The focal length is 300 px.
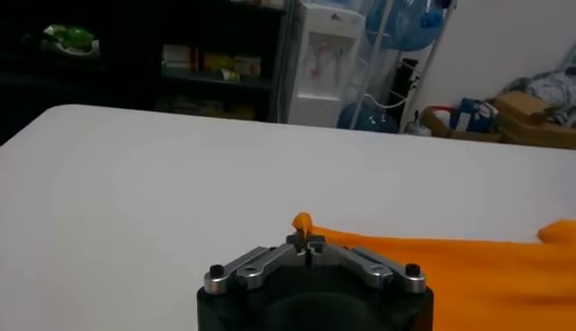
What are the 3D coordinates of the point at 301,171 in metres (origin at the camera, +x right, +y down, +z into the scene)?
(0.015, 0.004, 0.383)

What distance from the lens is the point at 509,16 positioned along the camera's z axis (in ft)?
6.214

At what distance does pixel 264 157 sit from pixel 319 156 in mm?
81

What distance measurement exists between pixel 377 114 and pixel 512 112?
3.267ft

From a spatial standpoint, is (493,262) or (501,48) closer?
(493,262)

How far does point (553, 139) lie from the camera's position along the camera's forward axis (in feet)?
6.293

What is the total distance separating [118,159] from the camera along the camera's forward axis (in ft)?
1.109

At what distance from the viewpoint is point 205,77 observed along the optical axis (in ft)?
4.997

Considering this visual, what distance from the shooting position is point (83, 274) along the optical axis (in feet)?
0.723

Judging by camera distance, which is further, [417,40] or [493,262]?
[417,40]

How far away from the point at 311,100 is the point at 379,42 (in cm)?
44.2

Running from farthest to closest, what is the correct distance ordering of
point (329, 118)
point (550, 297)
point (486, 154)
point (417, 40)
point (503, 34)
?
point (503, 34)
point (329, 118)
point (417, 40)
point (486, 154)
point (550, 297)

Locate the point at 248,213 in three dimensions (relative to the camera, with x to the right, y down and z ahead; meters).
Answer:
(-0.043, 0.047, 0.304)

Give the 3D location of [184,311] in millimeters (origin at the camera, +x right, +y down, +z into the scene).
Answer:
(-77, 103, 211)

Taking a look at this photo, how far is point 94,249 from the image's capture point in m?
0.239

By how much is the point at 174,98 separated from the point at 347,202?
1.600 meters

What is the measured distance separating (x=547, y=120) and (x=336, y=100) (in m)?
1.566

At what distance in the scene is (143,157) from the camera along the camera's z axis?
0.348 meters

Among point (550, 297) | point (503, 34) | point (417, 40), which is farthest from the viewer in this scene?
point (503, 34)

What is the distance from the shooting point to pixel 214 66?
161.7 centimetres

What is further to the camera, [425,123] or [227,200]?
[425,123]

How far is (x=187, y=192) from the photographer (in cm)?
31.5

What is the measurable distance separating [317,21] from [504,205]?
120.5 centimetres
